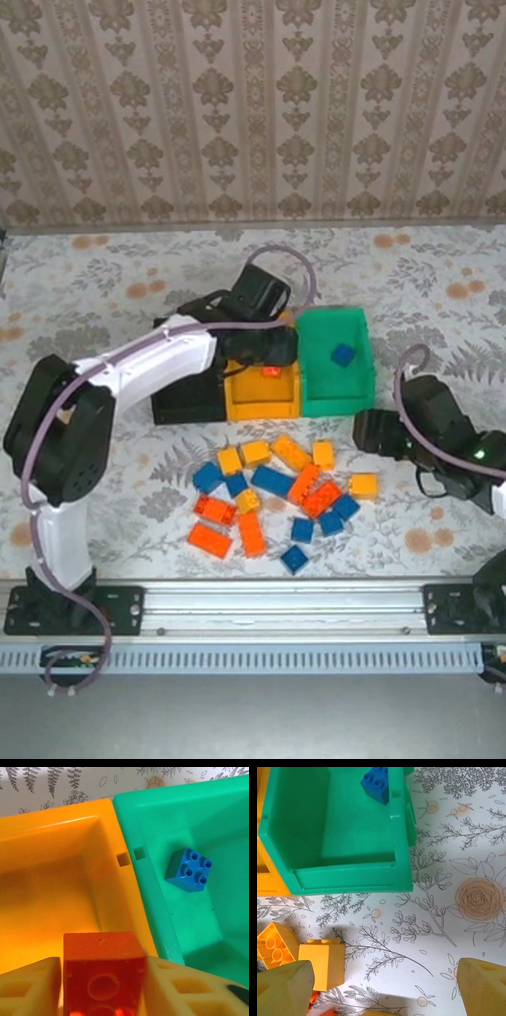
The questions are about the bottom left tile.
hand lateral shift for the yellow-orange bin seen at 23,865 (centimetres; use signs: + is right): -5.9
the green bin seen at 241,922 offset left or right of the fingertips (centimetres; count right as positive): +12.9
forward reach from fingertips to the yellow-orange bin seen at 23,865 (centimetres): 7.8
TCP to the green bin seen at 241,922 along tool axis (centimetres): 8.3
